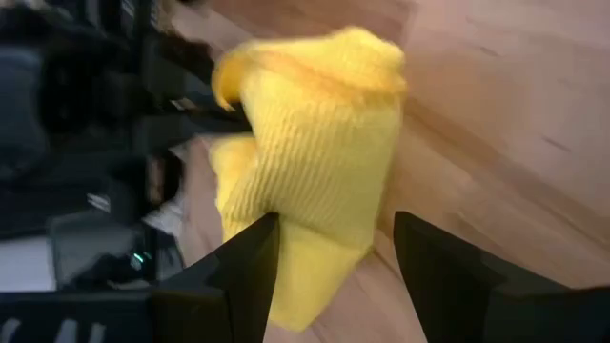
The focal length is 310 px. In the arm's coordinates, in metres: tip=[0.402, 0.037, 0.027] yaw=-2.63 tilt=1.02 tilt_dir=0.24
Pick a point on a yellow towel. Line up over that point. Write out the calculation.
Yellow towel: at (318, 86)
Spot straight below the gripper: (358, 222)
Offset right in the image ≈ -0.001 m
Offset up in the image ≈ 0.047 m
Image right, in the arm's axes = (cos(yaw), sin(yaw)) = (cos(-2.63), sin(-2.63)) = (-0.872, -0.490)
Image up, in the arm's axes = (-sin(yaw), cos(yaw)) = (0.490, -0.872)
Move = offset right × image right + offset up × image up = -0.001 × (-0.872, -0.490) + 0.047 × (0.490, -0.872) = (0.024, -0.040) m
New position = tip + move = (0.402, 0.037) + (0.024, -0.040) = (0.426, -0.003) m
Distance to move = √(0.024² + (-0.040)²) = 0.047 m
Already lined up (within 0.02 m)? 0.047 ≥ 0.02, so no
